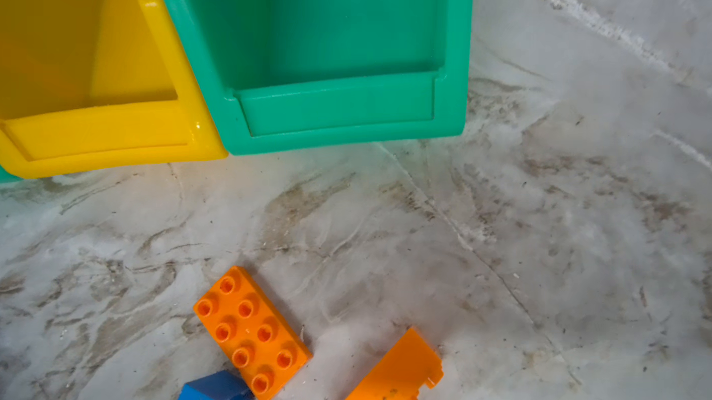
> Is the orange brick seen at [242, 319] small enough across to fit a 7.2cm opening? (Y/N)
Y.
